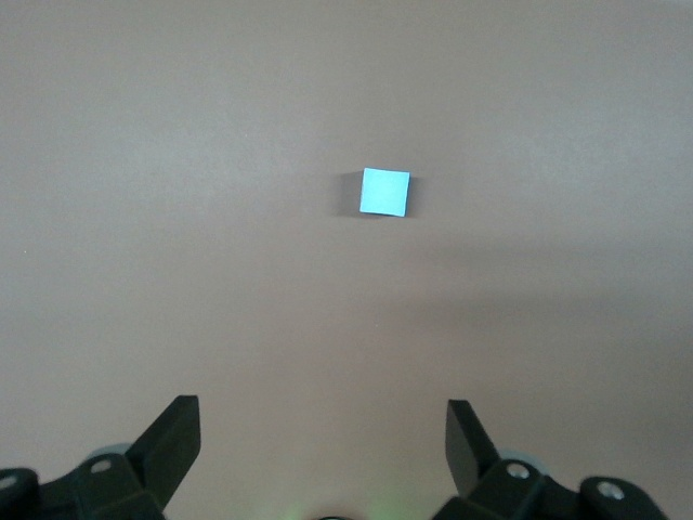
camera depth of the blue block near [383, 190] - 57.2 centimeters
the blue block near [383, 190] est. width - 6.2 centimeters
